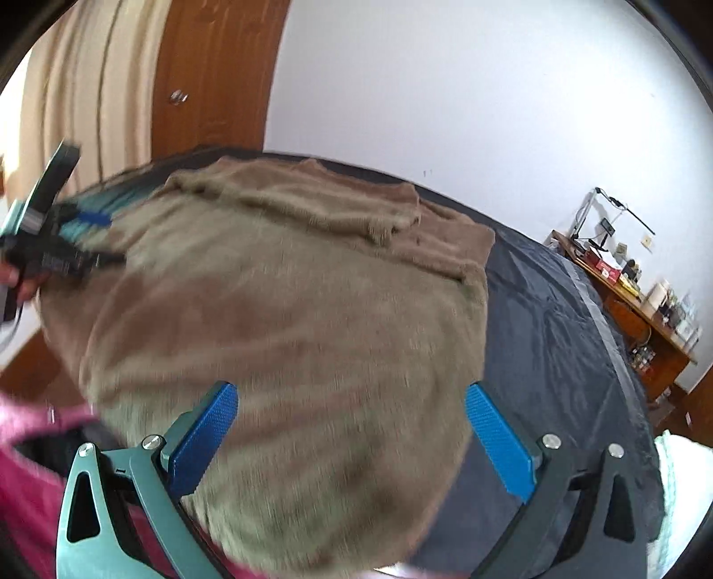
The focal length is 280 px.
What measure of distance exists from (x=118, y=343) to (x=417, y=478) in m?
0.22

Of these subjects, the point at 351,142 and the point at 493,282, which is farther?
the point at 351,142

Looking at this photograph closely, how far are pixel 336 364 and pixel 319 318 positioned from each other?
0.04m

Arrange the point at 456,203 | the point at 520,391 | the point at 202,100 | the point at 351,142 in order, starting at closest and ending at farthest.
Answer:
the point at 520,391 < the point at 456,203 < the point at 202,100 < the point at 351,142

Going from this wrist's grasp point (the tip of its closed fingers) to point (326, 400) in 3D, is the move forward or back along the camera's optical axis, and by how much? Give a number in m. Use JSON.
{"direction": "forward", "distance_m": 0.030}

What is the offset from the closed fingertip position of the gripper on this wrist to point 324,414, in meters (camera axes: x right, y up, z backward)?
(-0.016, -0.028, -0.023)

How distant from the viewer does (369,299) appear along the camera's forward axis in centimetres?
23.2

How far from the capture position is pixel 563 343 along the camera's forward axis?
0.27 metres

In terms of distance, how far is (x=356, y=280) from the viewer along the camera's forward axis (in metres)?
0.25

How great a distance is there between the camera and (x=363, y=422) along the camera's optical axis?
15.4 cm

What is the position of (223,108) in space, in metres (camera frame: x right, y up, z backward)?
(-0.780, 1.223, -1.230)

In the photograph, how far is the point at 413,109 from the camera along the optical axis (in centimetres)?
134.5

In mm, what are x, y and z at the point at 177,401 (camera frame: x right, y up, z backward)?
(-102, -56, -132)

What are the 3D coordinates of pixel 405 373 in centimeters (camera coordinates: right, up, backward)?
(3.9, -4.7, -18.7)

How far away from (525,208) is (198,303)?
1824 millimetres

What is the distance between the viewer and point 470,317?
0.800 feet

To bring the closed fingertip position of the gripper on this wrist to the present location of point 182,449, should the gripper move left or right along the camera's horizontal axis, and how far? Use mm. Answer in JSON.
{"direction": "left", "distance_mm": 50}

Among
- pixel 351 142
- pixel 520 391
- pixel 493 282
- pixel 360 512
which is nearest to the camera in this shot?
pixel 360 512

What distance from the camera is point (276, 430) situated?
138 millimetres

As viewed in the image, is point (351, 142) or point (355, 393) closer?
point (355, 393)

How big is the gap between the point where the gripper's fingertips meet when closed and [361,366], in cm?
5.5

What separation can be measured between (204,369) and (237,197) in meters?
0.23

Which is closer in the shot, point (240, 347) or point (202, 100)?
point (240, 347)

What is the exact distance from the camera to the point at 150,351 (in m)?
0.15

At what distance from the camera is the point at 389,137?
1515 mm

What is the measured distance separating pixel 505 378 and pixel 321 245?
0.22 m

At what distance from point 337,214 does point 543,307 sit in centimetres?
30.9
